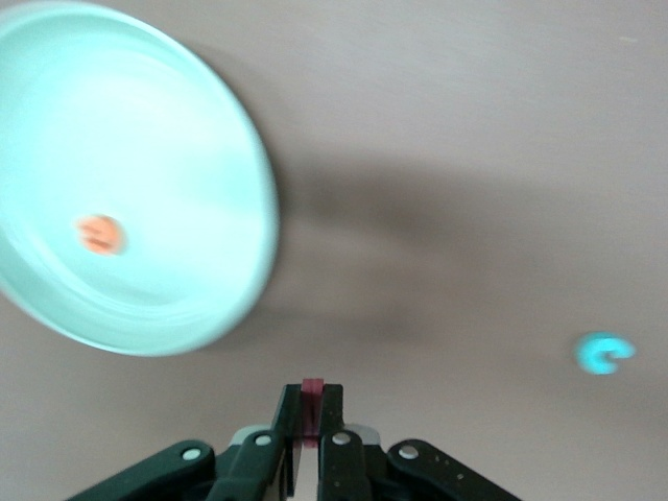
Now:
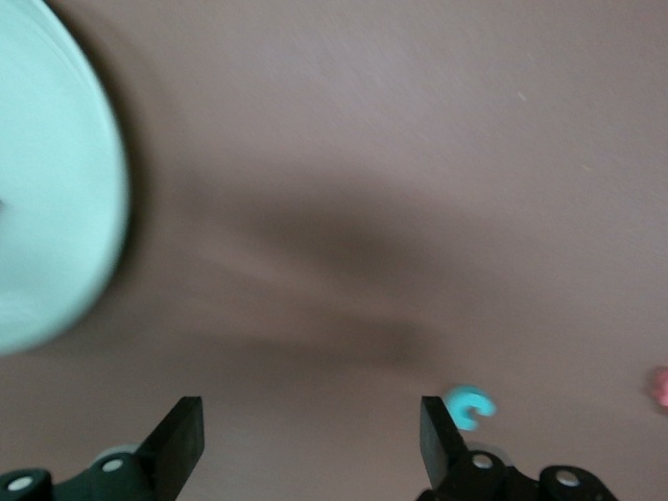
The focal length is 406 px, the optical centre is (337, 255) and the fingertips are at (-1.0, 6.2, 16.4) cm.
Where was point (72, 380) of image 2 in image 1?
[241, 369]
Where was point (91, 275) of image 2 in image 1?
[254, 272]
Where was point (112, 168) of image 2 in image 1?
[259, 180]
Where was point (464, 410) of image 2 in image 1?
[599, 356]
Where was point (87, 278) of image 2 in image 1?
[252, 276]
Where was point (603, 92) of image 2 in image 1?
out of view
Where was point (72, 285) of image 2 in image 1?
[240, 283]
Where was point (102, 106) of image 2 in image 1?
[247, 128]
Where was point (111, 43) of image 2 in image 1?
[239, 71]
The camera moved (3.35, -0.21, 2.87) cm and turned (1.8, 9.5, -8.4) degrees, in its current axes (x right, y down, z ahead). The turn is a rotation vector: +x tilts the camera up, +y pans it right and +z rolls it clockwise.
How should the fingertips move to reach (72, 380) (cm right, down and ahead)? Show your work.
In image 1: (241, 369)
Lens distortion: small
With the camera's turn undone = (241, 369) rotated by (-1.8, -9.5, 8.4) degrees = (147, 369)
Shift in x = 147 − 72 = 75 px
Pixels from centre = 147 − 337 = -190 px
Depth = (focal length × move right − pixels from centre × move ahead) ÷ shift = (406 × 3.35 − (-190) × 2.87) ÷ 75 = (1360.1 − (-545.3)) ÷ 75 = 1905.4 ÷ 75 = 25.4 cm
Right of the camera ≈ -16.8 cm
Down from the camera ≈ 7.9 cm
From the fingertips = (right, down, depth) − fingertips = (-16.8, 7.9, 25.4) − (-1.0, 6.2, 16.4) = (-15.8, 1.7, 9.0) cm
Is that point where the fingertips would close? no
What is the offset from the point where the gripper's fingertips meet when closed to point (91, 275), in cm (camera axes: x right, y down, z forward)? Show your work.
In image 1: (254, 272)
Lens distortion: small
With the camera's turn undone = (254, 272) rotated by (-1.8, -9.5, 8.4) degrees = (178, 268)
Shift in x = 178 − 91 = 87 px
Pixels from centre = 178 − 337 = -159 px
Depth = (focal length × move right − pixels from centre × move ahead) ÷ shift = (406 × 3.35 − (-159) × 2.87) ÷ 87 = (1360.1 − (-456.33)) ÷ 87 = 1816.43 ÷ 87 = 20.9 cm
Right of the camera = (x − centre x) × depth ÷ focal length = (91 − 337) × 20.9 ÷ 406 = -12.7 cm
Down from the camera = (y − centre y) × depth ÷ focal length = (275 − 255) × 20.9 ÷ 406 = 1.0 cm
From the fingertips = (right, down, depth) − fingertips = (-12.7, 1.0, 20.9) − (-1.0, 6.2, 16.4) = (-11.7, -5.2, 4.5) cm
Is that point where the fingertips would close? no
